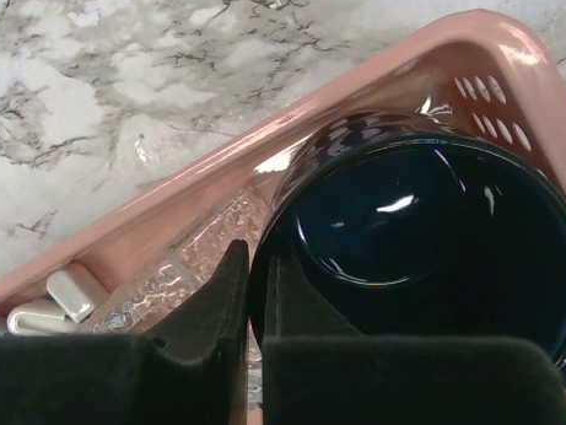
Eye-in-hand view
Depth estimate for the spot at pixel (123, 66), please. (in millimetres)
Depth: 220 millimetres.

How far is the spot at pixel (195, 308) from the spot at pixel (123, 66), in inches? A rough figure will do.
About 6 inches.

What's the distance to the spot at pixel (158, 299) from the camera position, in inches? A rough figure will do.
It's roughly 9 inches from the lens.

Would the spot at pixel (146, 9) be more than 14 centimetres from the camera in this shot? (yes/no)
yes

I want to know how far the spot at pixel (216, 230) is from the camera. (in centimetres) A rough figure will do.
About 22 centimetres.

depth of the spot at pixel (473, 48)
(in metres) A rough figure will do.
It's 0.12 metres away.

